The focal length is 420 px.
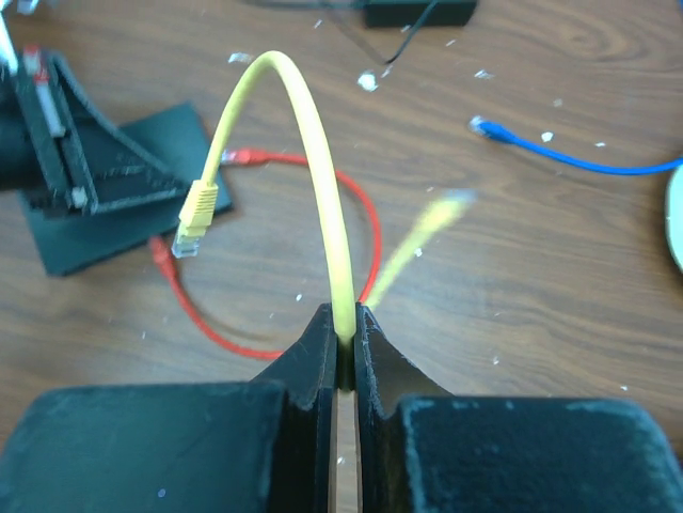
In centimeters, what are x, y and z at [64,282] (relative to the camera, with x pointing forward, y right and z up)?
(35.8, -24.6, -1.7)

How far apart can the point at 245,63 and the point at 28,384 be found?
13.38 inches

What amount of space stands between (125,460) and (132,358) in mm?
373

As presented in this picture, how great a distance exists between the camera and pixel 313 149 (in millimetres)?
115

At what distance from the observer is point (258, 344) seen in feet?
1.203

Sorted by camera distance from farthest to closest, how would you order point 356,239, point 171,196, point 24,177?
point 356,239, point 171,196, point 24,177

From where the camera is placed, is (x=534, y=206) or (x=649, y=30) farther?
(x=649, y=30)

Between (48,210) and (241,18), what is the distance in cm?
25.2

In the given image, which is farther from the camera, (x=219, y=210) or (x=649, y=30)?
(x=649, y=30)

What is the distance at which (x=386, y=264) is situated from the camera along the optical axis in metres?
0.385

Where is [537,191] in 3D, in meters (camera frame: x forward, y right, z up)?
(0.407, 0.183, 0.069)

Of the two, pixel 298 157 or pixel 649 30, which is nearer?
pixel 298 157

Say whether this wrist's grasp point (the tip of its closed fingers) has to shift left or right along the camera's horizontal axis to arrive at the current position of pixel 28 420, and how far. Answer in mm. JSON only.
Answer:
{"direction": "left", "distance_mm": 24}

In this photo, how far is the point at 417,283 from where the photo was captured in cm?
38.6

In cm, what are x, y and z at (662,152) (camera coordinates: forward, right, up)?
(42.5, 32.0, 11.4)

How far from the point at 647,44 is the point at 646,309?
0.916ft

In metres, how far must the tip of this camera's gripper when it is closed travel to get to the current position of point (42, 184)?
0.236

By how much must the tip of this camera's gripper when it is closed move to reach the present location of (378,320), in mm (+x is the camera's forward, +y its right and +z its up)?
(229, 27, -33)

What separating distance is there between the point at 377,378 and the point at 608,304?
402 millimetres

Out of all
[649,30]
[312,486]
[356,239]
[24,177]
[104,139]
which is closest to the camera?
[312,486]

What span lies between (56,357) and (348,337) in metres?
0.346

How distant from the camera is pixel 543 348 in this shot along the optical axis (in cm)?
39.0

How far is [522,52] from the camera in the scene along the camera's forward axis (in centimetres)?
42.4

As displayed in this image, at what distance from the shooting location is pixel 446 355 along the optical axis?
0.381 meters

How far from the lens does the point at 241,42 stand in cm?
39.7

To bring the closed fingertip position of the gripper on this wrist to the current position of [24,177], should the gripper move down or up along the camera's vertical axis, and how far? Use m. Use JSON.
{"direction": "up", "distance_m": 0.070}

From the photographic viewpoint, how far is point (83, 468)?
1.19 inches
